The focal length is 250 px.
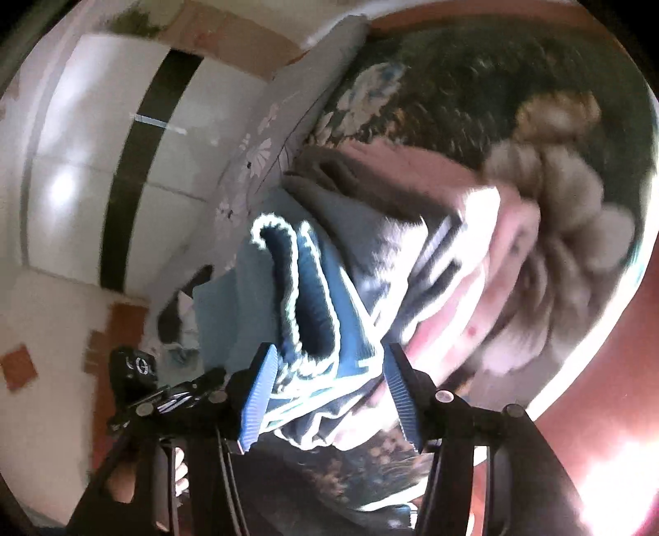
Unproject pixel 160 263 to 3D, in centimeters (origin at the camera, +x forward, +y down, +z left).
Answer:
(181.1, -15.9, 143.1)

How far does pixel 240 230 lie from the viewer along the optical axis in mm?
636

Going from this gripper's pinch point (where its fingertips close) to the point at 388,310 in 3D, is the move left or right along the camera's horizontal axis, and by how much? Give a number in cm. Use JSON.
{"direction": "right", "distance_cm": 3.8}

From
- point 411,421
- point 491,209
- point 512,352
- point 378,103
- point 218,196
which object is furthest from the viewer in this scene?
point 218,196

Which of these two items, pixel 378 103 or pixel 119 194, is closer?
pixel 378 103

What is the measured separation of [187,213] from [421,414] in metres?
2.076

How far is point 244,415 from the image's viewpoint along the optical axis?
71mm

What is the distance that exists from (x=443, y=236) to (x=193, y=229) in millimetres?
2064

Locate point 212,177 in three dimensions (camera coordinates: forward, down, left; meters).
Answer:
(1.647, -0.793, 0.872)

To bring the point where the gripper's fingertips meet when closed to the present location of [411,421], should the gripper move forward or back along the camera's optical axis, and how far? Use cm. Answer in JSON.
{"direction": "back", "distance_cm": 5.6}

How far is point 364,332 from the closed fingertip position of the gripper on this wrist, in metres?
0.021

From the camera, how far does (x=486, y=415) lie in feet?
0.207

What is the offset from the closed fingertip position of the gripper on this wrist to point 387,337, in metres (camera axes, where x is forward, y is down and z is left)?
(0.043, 0.003, -0.042)

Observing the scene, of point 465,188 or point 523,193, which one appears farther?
point 523,193

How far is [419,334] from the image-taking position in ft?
0.548

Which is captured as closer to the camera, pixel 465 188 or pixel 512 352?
pixel 465 188

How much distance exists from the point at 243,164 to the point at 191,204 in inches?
41.82

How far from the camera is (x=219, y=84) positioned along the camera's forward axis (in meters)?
1.240

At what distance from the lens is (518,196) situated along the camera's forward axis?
0.146 meters

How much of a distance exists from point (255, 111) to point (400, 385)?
144.5 cm

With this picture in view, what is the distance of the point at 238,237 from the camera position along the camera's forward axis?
0.643m

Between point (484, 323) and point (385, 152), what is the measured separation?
0.171 metres

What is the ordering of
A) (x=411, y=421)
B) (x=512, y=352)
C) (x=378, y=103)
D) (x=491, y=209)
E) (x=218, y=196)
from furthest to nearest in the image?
(x=218, y=196) > (x=378, y=103) > (x=512, y=352) > (x=491, y=209) > (x=411, y=421)

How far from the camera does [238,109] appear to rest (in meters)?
1.424

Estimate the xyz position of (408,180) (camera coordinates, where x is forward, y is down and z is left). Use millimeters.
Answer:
(166, -74, -59)

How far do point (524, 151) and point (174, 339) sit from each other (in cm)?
108.8

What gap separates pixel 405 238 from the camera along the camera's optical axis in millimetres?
133
